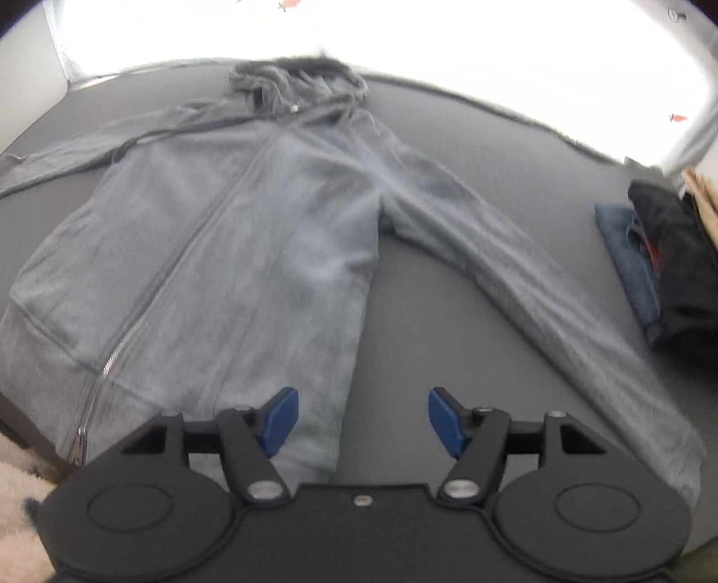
Q: Quick one: depth of pixel (247, 234)?
A: roughly 283 mm
Q: Which object lies further away from the lens, pixel (457, 59) or pixel (86, 211)?
A: pixel (457, 59)
Q: How do pixel (520, 240) and pixel (558, 555) compare, which is closer to the camera?
A: pixel (558, 555)
Q: Q: distance between pixel (454, 435) and pixel (457, 59)?
A: roughly 659 mm
Q: Distance between pixel (239, 463) and pixel (520, 240) please
A: roughly 369 mm
Q: In terms of depth, which comes first from the camera: pixel (239, 463) or pixel (454, 435)?
A: pixel (239, 463)
Q: Kindly provide the distance between pixel (86, 211) and pixel (558, 555).
A: roughly 456 mm
